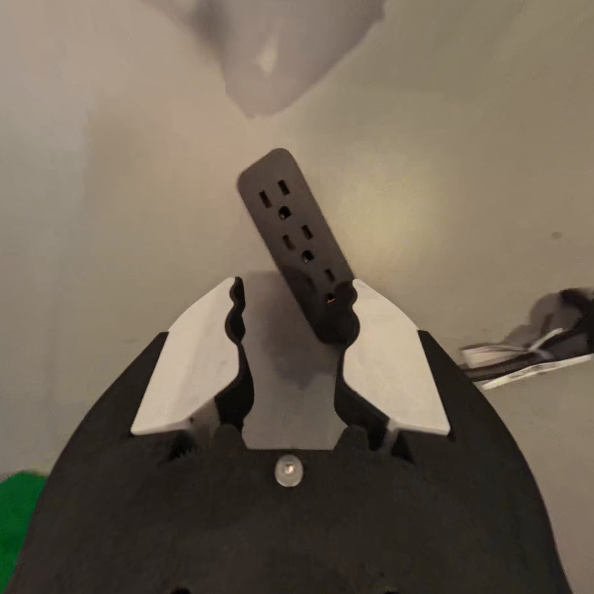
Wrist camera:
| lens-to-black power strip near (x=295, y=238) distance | 16 cm. |
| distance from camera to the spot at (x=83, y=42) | 17 cm. |
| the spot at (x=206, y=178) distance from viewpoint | 17 cm. |
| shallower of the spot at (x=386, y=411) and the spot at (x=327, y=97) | The spot at (x=386, y=411). |
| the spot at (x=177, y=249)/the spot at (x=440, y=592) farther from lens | The spot at (x=177, y=249). |
